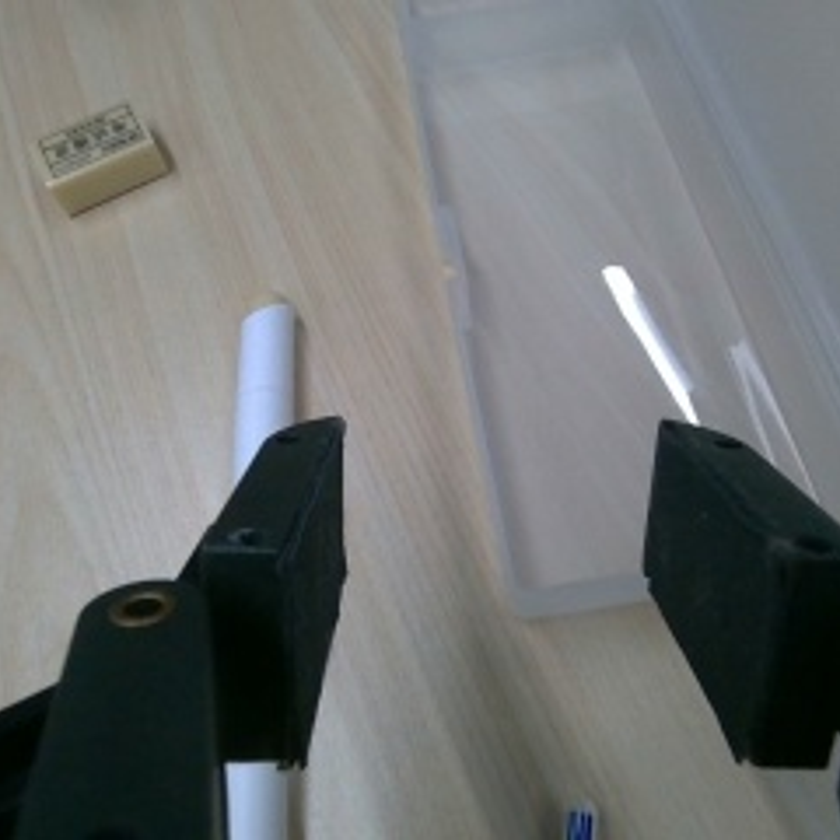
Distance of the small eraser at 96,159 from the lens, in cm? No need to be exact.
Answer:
The estimated depth of the small eraser at 96,159 from the camera is 21cm.
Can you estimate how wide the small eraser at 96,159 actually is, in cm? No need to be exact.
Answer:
A gripper closing on the small eraser at 96,159 needs an opening of about 3cm.
